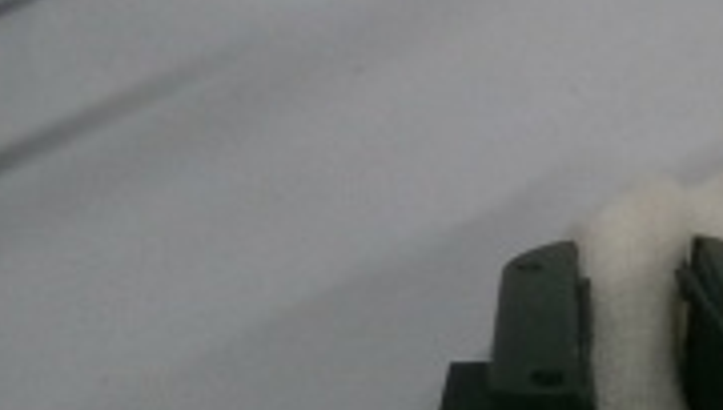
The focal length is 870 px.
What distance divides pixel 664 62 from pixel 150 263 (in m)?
0.082

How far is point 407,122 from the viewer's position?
0.420 ft

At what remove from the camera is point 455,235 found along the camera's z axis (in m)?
0.120

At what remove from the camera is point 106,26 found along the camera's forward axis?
134mm

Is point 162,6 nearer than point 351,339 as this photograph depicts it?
No

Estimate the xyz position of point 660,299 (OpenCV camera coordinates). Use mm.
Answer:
(32, 10, 90)

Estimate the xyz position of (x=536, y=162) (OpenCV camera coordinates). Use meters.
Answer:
(0.025, -0.006, 0.125)

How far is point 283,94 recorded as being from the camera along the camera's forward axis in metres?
0.129

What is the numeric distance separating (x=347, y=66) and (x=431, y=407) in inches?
2.05

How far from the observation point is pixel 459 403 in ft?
0.265

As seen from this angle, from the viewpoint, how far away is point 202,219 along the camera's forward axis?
0.120m

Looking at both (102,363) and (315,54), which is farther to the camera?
(315,54)

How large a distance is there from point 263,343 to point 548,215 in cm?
4.2

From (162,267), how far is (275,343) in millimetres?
17

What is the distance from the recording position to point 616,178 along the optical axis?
12.4cm

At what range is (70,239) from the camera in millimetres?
119

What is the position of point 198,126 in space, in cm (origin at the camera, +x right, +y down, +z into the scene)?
(-2.1, -1.0, 12.7)

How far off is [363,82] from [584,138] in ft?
0.109

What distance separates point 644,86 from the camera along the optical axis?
0.433ft

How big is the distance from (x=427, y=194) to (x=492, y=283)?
0.051 ft
